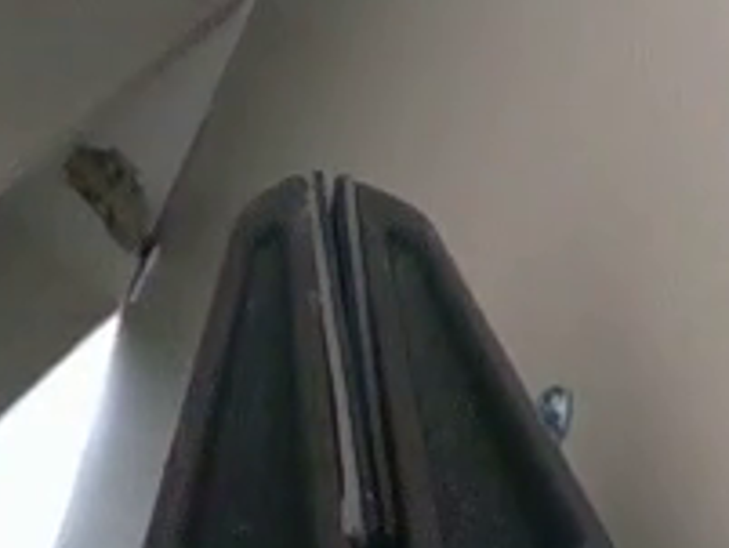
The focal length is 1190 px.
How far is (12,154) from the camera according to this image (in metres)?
0.401

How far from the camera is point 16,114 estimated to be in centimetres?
41.0

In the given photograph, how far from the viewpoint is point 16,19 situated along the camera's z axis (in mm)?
430

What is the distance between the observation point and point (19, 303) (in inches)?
26.75

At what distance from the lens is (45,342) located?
673mm
